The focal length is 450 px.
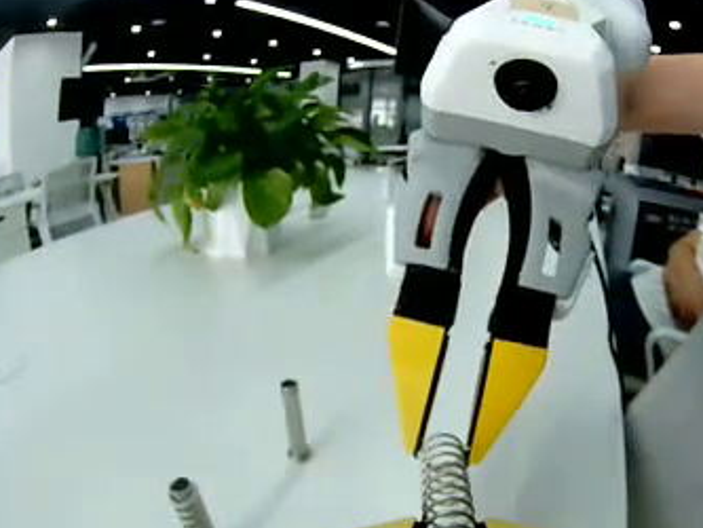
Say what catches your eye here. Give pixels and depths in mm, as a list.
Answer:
- spring (446, 503): 116 mm

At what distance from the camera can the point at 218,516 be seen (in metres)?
0.226

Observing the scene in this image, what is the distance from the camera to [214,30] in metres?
5.419

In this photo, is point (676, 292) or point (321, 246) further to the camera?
point (676, 292)

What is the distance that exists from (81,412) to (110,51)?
6.294 m

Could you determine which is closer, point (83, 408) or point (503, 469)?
point (503, 469)

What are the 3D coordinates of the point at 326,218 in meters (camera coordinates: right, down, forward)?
(-0.057, -0.101, 0.989)

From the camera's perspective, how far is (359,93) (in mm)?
5970

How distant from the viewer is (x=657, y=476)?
21.6cm

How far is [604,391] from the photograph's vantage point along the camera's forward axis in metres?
0.331

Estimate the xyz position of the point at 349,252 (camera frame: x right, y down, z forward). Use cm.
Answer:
(-0.4, -1.9, 73.6)

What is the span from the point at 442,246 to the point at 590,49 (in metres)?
0.092

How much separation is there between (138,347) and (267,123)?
33.8 cm

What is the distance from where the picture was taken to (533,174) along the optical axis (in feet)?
0.570

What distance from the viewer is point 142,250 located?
799 mm

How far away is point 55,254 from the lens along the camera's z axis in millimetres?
836

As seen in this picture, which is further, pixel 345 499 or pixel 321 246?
pixel 321 246

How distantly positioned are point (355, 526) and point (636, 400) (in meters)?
0.251
